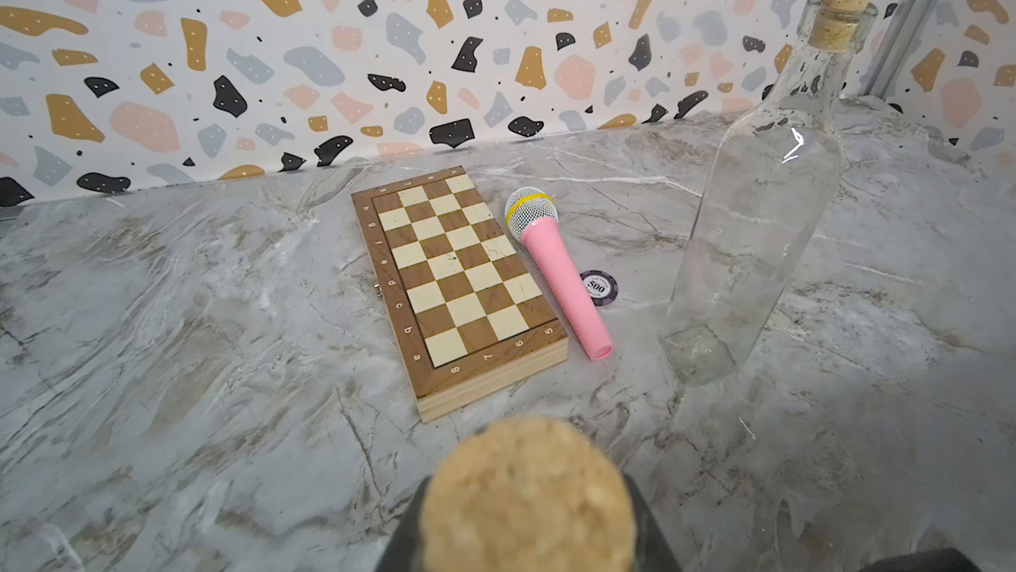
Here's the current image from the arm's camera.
Q: Say how far the pink microphone at (x=531, y=210) is from the chessboard at (x=479, y=330). I need it in centimeters. Roughly is fine. Digits only.
A: 12
Q: Looking at this photo, is the chessboard or the pink microphone farther from where the picture was taken?
A: pink microphone
Q: Could you tell me the width of the chessboard in centimeters? Roughly is fine. Digits only.
A: 12
